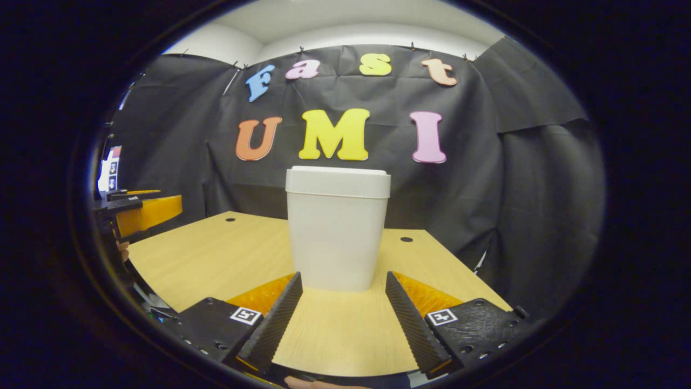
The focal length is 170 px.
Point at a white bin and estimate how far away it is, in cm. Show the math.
Pixel: (337, 196)
Edges: (288, 226), (382, 231)
Span in the image = √((382 − 288)² + (231 − 226)²) = 94 px
Real span ≈ 18.2 cm
Distance = focal length × real span / span in the image = 170 × 18.2 / 94 = 32.9 cm
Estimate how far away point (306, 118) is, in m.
0.790
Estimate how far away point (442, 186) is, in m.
0.731
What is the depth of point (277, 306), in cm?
8.5
